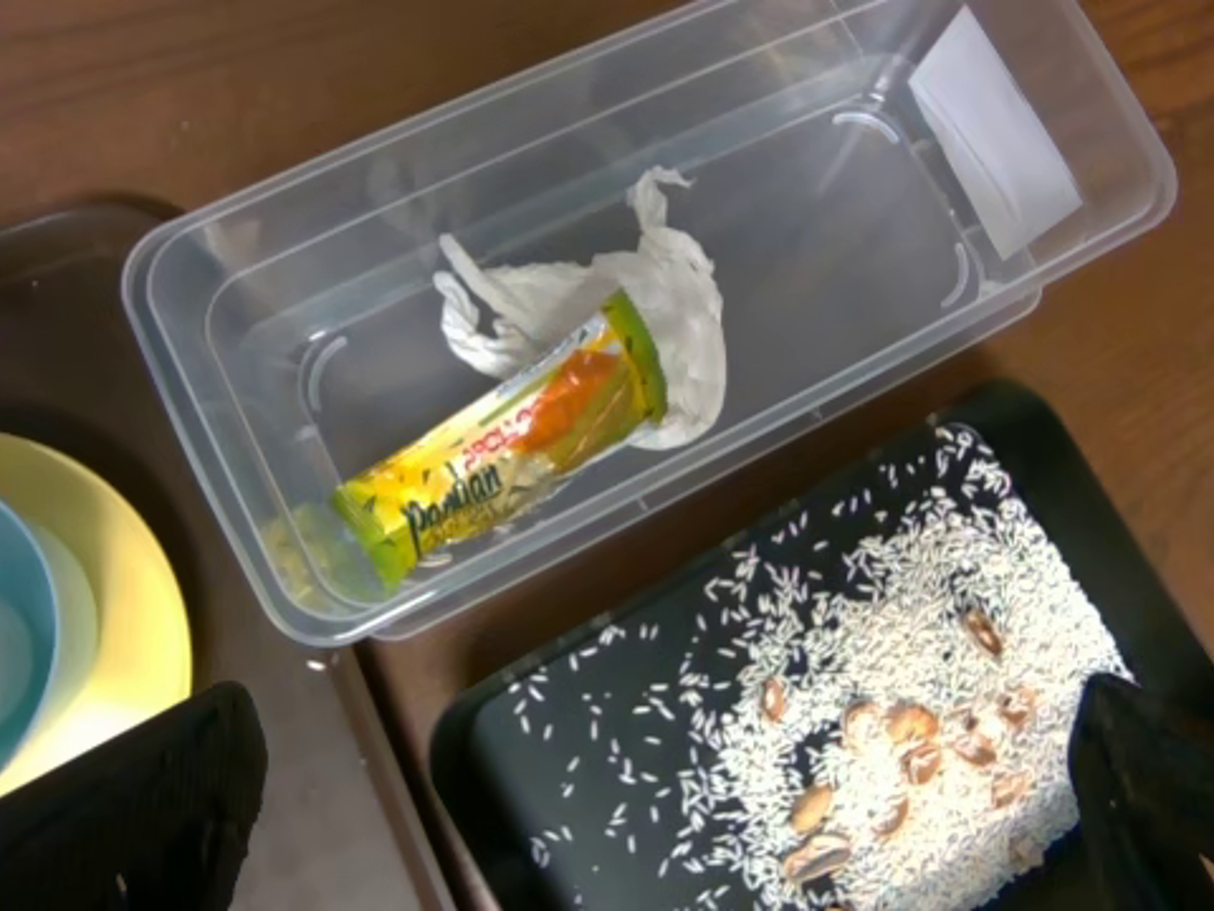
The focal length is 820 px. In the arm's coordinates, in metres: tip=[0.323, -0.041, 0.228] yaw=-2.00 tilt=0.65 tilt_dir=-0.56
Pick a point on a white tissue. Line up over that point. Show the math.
White tissue: pixel (542, 299)
Going straight down, the gripper lands at: (596, 667)
Error right in the image ≈ -0.024 m
Error up in the image ≈ 0.140 m
Image right, in the arm's axes = (cos(yaw), sin(yaw)) = (cos(-2.00), sin(-2.00)) = (-0.416, -0.909)
Image up, in the arm's axes = (-sin(yaw), cos(yaw)) = (0.909, -0.416)
Move = error right · image right + error up · image up = -0.024 · (-0.416, -0.909) + 0.140 · (0.909, -0.416) = (0.137, -0.036) m
Goal = tip + move = (0.323, -0.041) + (0.137, -0.036) = (0.460, -0.077) m
Distance to move = √(0.137² + (-0.036)²) = 0.142 m
Lined up to begin with (within 0.02 m)? 0.142 ≥ 0.02, so no
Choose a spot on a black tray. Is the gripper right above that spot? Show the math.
Black tray: pixel (486, 770)
Going straight down, the gripper lands at: (596, 667)
Error right in the image ≈ -0.042 m
Error up in the image ≈ -0.039 m
Image right, in the arm's axes = (cos(yaw), sin(yaw)) = (cos(-2.00), sin(-2.00)) = (-0.416, -0.909)
Image up, in the arm's axes = (-sin(yaw), cos(yaw)) = (0.909, -0.416)
Move = error right · image right + error up · image up = -0.042 · (-0.416, -0.909) + (-0.039) · (0.909, -0.416) = (-0.018, 0.054) m
Goal = tip + move = (0.323, -0.041) + (-0.018, 0.054) = (0.305, 0.013) m
Distance to move = √((-0.018)² + 0.054²) = 0.057 m
Lined up (within 0.02 m)? 0.057 ≥ 0.02, so no
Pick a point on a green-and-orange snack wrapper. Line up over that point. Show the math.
Green-and-orange snack wrapper: pixel (496, 456)
Going straight down, the gripper lands at: (596, 667)
Error right in the image ≈ -0.040 m
Error up in the image ≈ 0.077 m
Image right, in the arm's axes = (cos(yaw), sin(yaw)) = (cos(-2.00), sin(-2.00)) = (-0.416, -0.909)
Image up, in the arm's axes = (-sin(yaw), cos(yaw)) = (0.909, -0.416)
Move = error right · image right + error up · image up = -0.040 · (-0.416, -0.909) + 0.077 · (0.909, -0.416) = (0.087, 0.004) m
Goal = tip + move = (0.323, -0.041) + (0.087, 0.004) = (0.410, -0.037) m
Distance to move = √(0.087² + 0.004²) = 0.087 m
Lined up to begin with (within 0.02 m)? 0.087 ≥ 0.02, so no
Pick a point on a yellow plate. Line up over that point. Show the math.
Yellow plate: pixel (59, 494)
Going straight down, the gripper lands at: (596, 667)
Error right in the image ≈ -0.197 m
Error up in the image ≈ 0.061 m
Image right, in the arm's axes = (cos(yaw), sin(yaw)) = (cos(-2.00), sin(-2.00)) = (-0.416, -0.909)
Image up, in the arm's axes = (-sin(yaw), cos(yaw)) = (0.909, -0.416)
Move = error right · image right + error up · image up = -0.197 · (-0.416, -0.909) + 0.061 · (0.909, -0.416) = (0.137, 0.154) m
Goal = tip + move = (0.323, -0.041) + (0.137, 0.154) = (0.460, 0.113) m
Distance to move = √(0.137² + 0.154²) = 0.206 m
Lined up to begin with (within 0.02 m)? 0.206 ≥ 0.02, so no
